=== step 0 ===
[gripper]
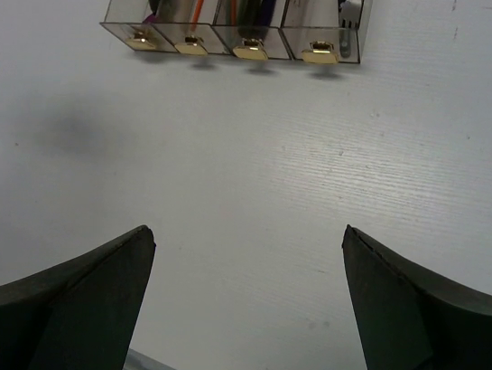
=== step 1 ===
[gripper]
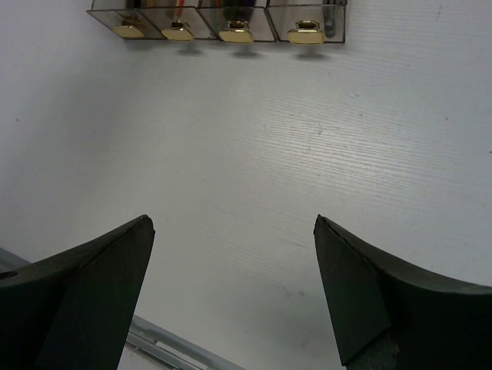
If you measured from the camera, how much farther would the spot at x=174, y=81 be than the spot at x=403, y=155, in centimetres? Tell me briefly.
Just about 9.7 cm.
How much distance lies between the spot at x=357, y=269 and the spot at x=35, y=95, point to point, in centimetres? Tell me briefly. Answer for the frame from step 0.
Best guess: 60.3 cm.
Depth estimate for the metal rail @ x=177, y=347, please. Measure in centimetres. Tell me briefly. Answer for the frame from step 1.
Roughly 37.6 cm from the viewpoint.
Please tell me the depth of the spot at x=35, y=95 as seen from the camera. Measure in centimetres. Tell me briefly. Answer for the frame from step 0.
The camera is 56.9 cm from the spot at x=35, y=95.
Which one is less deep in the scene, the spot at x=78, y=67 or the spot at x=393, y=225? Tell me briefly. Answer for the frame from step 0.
The spot at x=393, y=225 sits closer.
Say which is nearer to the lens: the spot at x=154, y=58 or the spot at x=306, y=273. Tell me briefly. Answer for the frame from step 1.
Going with the spot at x=306, y=273.
